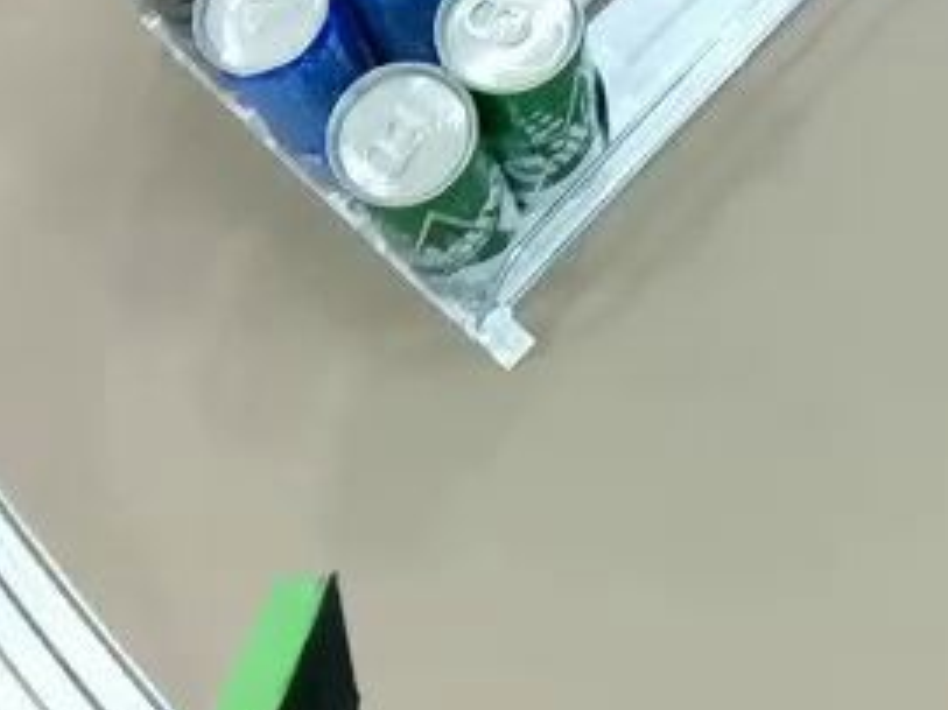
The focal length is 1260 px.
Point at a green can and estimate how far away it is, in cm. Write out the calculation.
Pixel: (411, 162)
Edge pixels: (362, 199), (478, 141)
Apparent span = sqrt((478 - 362)^2 + (199 - 141)^2) = 130 px
Actual span: about 4.5 cm
Distance = focal length * actual span / apparent span = 1260 * 4.5 / 130 = 43.6 cm
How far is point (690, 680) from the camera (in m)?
0.508
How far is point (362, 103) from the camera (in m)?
0.429
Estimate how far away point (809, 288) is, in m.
0.549
